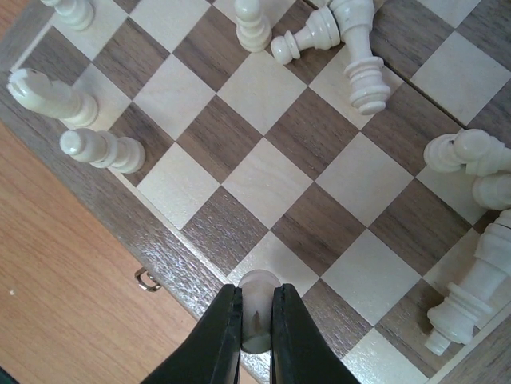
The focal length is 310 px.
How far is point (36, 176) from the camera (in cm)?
18.7
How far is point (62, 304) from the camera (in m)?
0.182
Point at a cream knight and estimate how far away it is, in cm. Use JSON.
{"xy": [44, 95], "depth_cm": 12.4}
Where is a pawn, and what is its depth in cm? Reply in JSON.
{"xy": [100, 150], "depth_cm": 12.0}
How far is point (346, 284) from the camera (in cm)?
13.6
